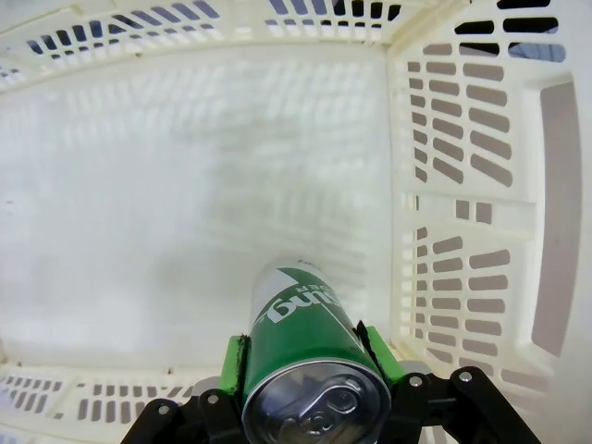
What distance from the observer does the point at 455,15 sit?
13.6 cm

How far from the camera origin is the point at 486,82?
0.419ft

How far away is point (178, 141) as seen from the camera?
21.3 centimetres

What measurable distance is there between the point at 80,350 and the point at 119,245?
101 mm

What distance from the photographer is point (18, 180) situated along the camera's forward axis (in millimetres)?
198

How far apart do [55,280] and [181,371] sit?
0.404ft

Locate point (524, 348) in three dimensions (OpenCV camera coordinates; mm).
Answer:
(99, 52, 115)

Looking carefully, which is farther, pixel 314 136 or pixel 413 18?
pixel 314 136

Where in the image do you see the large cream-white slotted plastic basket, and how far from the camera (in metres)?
(463,231), 0.162 metres

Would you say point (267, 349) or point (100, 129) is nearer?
point (267, 349)

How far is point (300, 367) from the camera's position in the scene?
0.09 meters

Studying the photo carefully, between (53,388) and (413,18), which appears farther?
(53,388)

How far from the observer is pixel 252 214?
22.7cm

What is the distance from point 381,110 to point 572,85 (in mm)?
155

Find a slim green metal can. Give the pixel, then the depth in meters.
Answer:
(301,319), 0.118 meters

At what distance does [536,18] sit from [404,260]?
180 mm

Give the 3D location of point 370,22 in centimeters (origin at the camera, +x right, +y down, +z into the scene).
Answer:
(4.6, -12.7, 17.8)

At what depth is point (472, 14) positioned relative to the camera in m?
0.12

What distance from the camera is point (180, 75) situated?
0.21m
